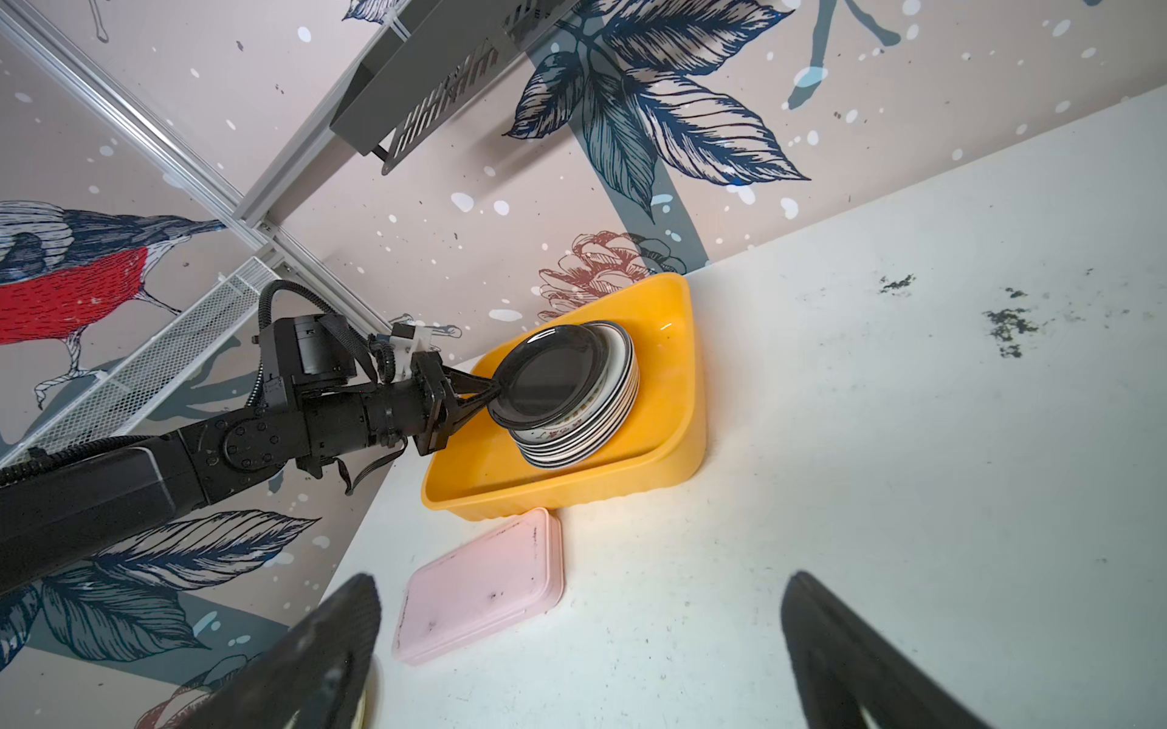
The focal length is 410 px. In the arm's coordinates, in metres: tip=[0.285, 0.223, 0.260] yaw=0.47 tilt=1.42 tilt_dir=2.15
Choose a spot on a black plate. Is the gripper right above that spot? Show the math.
Black plate: pixel (549, 373)
Where the gripper would land: below the picture
Gap right in the picture: about -0.153 m
Gap up in the picture: about 0.347 m
Picture right, in the arm's axes = (cos(yaw), sin(yaw)) = (cos(0.47), sin(0.47)) = (0.892, 0.453)
Picture up, in the arm's axes = (-sin(yaw), cos(yaw)) = (-0.453, 0.892)
Move = gap right * picture right + gap up * picture up = -0.153 * (0.892, 0.453) + 0.347 * (-0.453, 0.892) = (-0.294, 0.240) m
Target = tip + move = (0.285, 0.223) + (-0.294, 0.240) = (-0.009, 0.463) m
Distance to move = sqrt((-0.294)^2 + 0.240^2) = 0.380 m
Lined up (within 0.02 m)? 0.380 >= 0.02, so no
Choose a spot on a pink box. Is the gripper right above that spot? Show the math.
Pink box: pixel (496, 583)
Where the gripper would land: below the picture
Gap right in the picture: about -0.234 m
Gap up in the picture: about 0.146 m
Picture right, in the arm's axes = (cos(yaw), sin(yaw)) = (cos(0.47), sin(0.47)) = (0.892, 0.453)
Picture up, in the arm's axes = (-sin(yaw), cos(yaw)) = (-0.453, 0.892)
Move = gap right * picture right + gap up * picture up = -0.234 * (0.892, 0.453) + 0.146 * (-0.453, 0.892) = (-0.275, 0.024) m
Target = tip + move = (0.285, 0.223) + (-0.275, 0.024) = (0.010, 0.247) m
Distance to move = sqrt((-0.275)^2 + 0.024^2) = 0.276 m
Lined up (within 0.02 m)? 0.276 >= 0.02, so no
